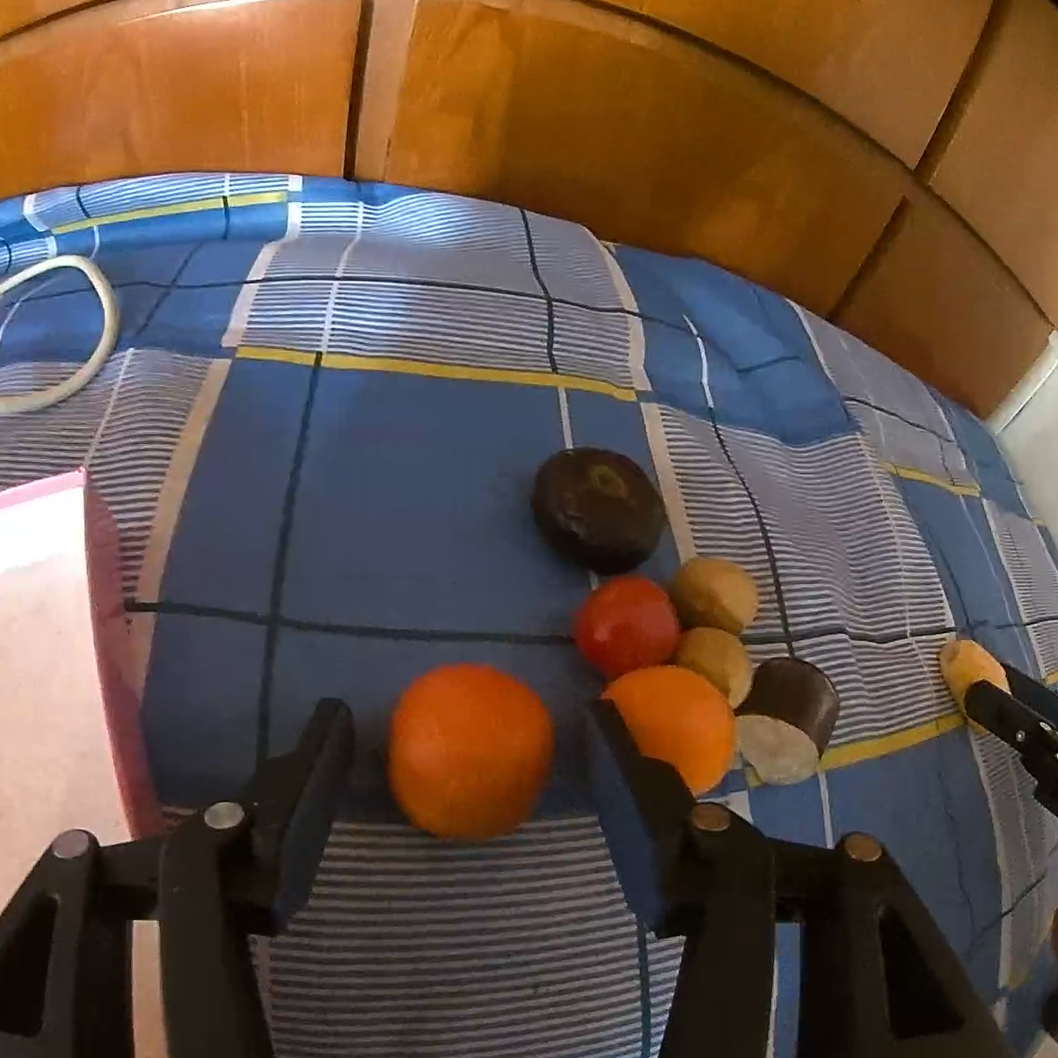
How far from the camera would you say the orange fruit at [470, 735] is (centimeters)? That's 10.2 centimeters.
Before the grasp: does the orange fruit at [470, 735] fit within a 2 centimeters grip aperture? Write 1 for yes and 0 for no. 0
